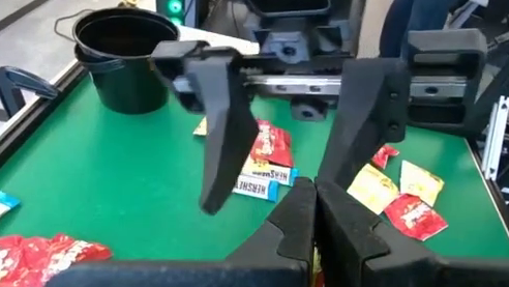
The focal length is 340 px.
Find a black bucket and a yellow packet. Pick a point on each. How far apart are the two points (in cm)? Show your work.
Black bucket: at (119, 33), depth ≈ 54.6 cm
Yellow packet: at (422, 184), depth ≈ 53.5 cm
Offset in the image plane ≈ 54.9 cm
Depth offset = 54.6 - 53.5 = 1.1 cm
Distance = √(offset in the image plane² + depth offset²) = √(54.9² + 1.1²) = 54.9 cm
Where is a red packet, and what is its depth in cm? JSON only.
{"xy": [418, 221], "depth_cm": 48.5}
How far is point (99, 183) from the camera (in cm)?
43.1
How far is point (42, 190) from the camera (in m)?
0.409
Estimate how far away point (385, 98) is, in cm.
16.0
